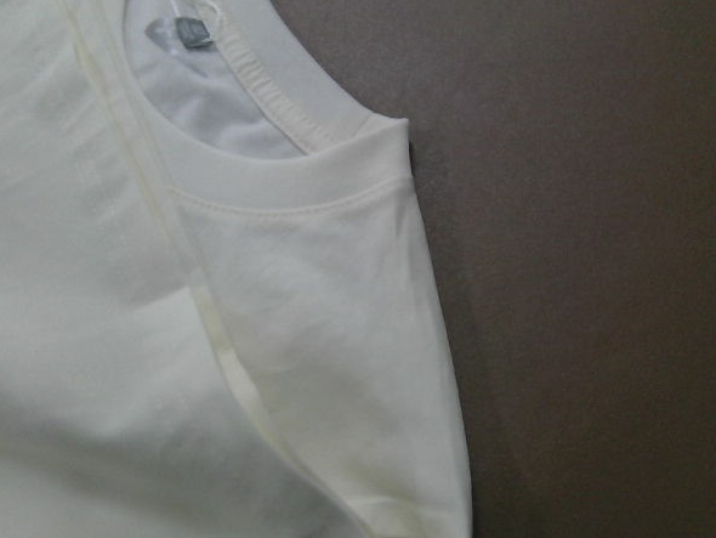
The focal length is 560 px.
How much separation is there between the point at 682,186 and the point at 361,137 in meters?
0.108

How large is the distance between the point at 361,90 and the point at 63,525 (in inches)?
7.08

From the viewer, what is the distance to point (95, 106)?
22.3cm

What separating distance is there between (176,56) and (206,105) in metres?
0.028

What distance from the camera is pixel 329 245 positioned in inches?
7.53

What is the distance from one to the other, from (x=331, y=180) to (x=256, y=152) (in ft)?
0.102

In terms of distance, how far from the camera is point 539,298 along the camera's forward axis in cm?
17.6

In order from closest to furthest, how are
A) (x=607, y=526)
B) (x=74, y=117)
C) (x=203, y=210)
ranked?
(x=607, y=526) → (x=203, y=210) → (x=74, y=117)

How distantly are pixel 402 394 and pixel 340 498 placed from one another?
3.6 cm

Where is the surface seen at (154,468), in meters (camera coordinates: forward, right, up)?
(0.178, -0.065, -0.063)

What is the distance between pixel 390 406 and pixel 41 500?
0.118 m

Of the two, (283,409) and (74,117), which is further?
(74,117)

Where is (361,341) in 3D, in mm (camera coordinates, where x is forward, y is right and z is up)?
(179, 1, -23)

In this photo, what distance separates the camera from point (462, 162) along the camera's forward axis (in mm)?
195

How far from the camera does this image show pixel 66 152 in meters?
0.217

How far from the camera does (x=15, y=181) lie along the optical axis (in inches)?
8.52

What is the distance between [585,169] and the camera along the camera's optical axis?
0.617 ft

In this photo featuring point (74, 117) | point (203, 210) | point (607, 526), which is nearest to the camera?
point (607, 526)

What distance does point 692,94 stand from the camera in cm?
19.2

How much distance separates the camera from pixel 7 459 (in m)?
0.186

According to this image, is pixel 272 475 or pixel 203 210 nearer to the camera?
pixel 272 475

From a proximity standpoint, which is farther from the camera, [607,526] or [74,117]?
[74,117]

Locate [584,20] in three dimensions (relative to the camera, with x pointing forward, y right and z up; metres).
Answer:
(0.207, 0.084, 0.092)
